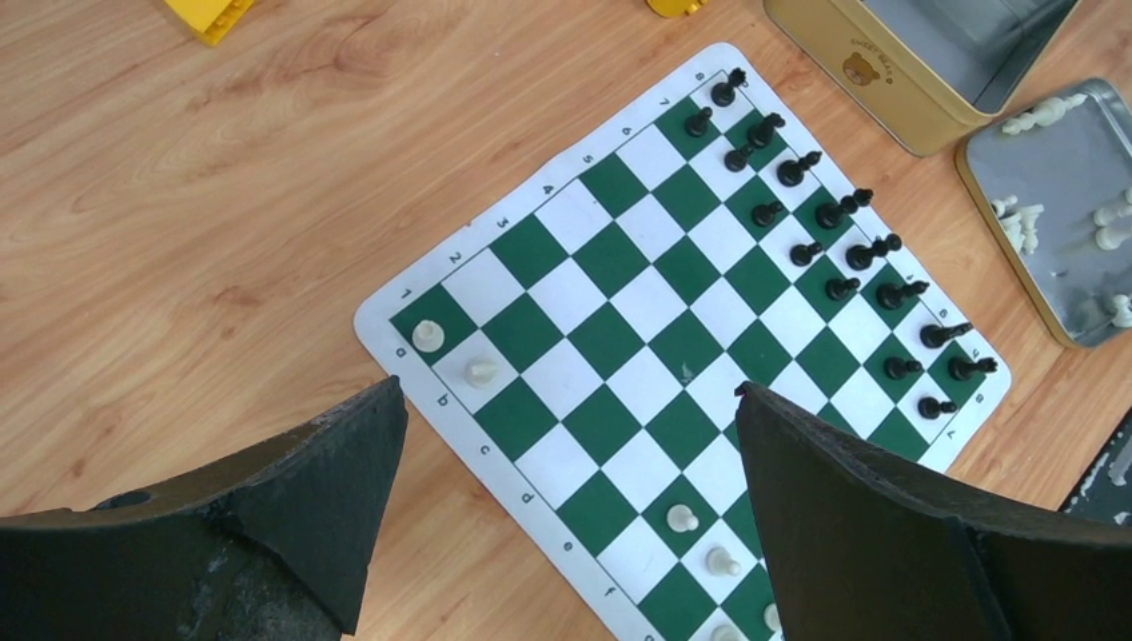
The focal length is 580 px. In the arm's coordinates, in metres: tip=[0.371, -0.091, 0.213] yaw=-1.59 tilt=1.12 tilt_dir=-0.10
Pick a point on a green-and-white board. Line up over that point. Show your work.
Green-and-white board: at (634, 301)
Where the gripper would land: (516, 428)
Gap right in the image ≈ 0.073 m
Gap up in the image ≈ 0.081 m
Image right, in the arm's axes = (cos(yaw), sin(yaw)) = (cos(-1.59), sin(-1.59)) = (-0.019, -1.000)
Image up, in the arm's axes = (-sin(yaw), cos(yaw)) = (1.000, -0.019)
Move = gap right * image right + gap up * image up = 0.073 * (-0.019, -1.000) + 0.081 * (1.000, -0.019) = (0.080, -0.075) m
Goal = tip + move = (0.371, -0.091) + (0.080, -0.075) = (0.451, -0.166) m
Length of the move = sqrt(0.080^2 + (-0.075)^2) = 0.110 m
Lined up to begin with (within 0.02 m)? 0.110 >= 0.02, so no
